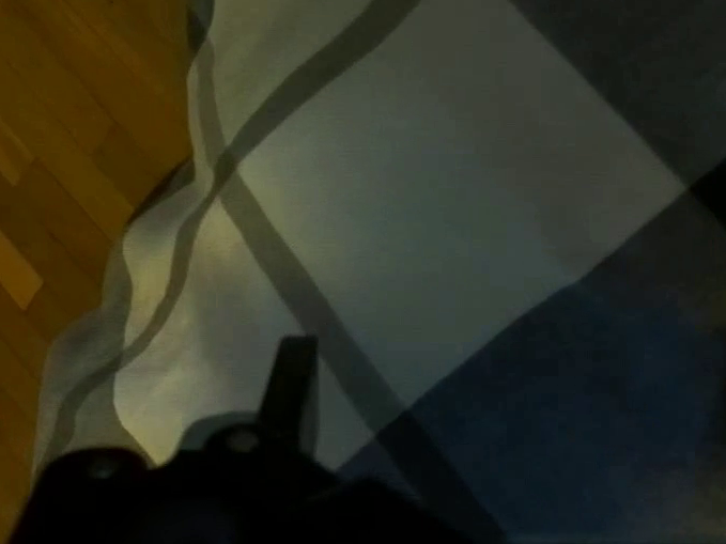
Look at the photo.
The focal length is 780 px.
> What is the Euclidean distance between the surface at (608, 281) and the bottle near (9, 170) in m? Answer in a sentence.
I can't see the bottle here.
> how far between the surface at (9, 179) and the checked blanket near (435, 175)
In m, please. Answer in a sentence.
The surface at (9, 179) and the checked blanket near (435, 175) are 1.104m apart.
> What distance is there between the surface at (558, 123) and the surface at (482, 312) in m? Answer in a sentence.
Between the surface at (558, 123) and the surface at (482, 312), the distance is 0.043m.
